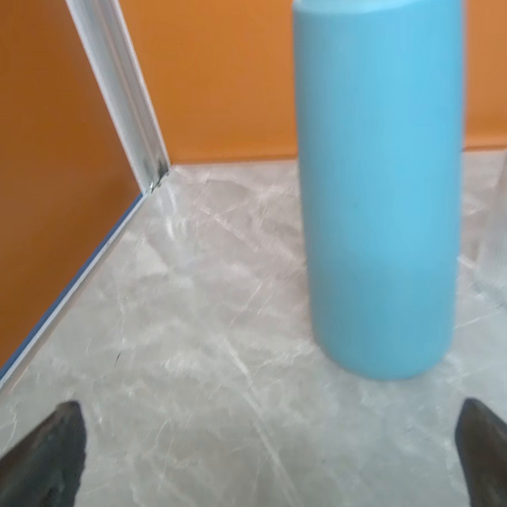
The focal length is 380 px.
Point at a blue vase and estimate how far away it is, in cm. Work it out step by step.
Position in the image: (380, 176)
Endpoints: (300, 172), (460, 171)
Apparent size = √((460 - 300)² + (172 - 171)²) = 160 px
True size ≈ 7.8 cm
Depth = focal length · true size / apparent size = 380 · 7.8 / 160 = 18.5 cm
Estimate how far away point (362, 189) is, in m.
0.18
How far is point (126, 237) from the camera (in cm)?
43.2
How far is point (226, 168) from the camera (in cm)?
51.5
